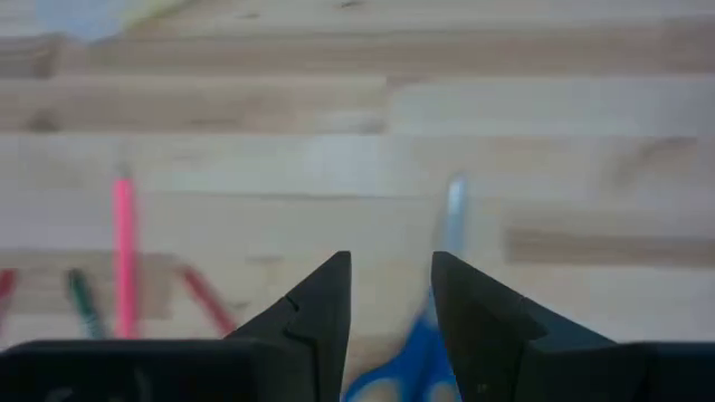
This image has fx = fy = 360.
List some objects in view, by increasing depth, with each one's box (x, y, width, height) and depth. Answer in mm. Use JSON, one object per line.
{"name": "blue scissors", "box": [343, 174, 124, 228], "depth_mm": 227}
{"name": "red crayon", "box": [181, 267, 56, 68], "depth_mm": 252}
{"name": "green crayon", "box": [67, 269, 38, 70], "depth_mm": 256}
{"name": "pink pencil", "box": [114, 164, 23, 174], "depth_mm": 265}

